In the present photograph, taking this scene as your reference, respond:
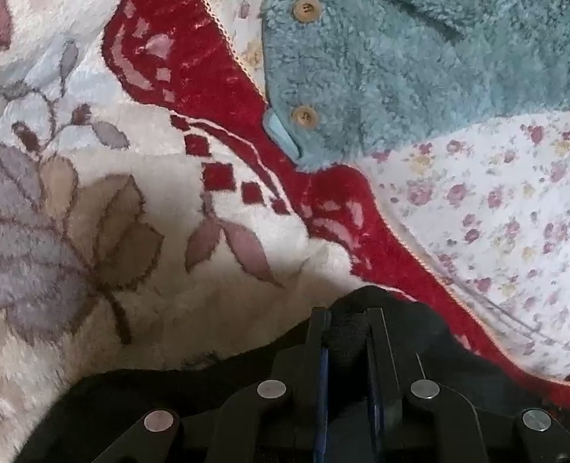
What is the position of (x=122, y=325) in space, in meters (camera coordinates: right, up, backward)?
(-0.088, -0.049, -0.178)

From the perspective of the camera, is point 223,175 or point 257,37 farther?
point 257,37

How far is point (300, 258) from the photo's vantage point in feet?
0.94

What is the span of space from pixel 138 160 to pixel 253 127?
137 mm

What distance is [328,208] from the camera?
332mm

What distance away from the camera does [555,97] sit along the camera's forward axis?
0.34 m

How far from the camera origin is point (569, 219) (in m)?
0.44

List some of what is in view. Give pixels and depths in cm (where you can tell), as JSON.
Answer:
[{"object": "floral sheet", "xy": [556, 214], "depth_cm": 43.4}, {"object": "teal fleece jacket", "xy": [467, 36], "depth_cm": 31.6}, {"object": "black pants", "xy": [444, 350]}]

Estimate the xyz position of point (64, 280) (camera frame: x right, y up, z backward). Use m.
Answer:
(-0.118, -0.025, -0.168)

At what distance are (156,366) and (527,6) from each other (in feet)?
1.60

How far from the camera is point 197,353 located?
0.648ft

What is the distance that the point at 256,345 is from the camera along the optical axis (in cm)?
22.1

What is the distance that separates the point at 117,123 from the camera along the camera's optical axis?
23.8 centimetres

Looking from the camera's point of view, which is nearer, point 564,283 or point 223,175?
point 223,175

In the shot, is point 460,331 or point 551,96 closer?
point 551,96

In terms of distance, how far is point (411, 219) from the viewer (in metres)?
0.43

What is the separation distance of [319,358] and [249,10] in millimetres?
351

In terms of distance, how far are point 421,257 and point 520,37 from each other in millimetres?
310
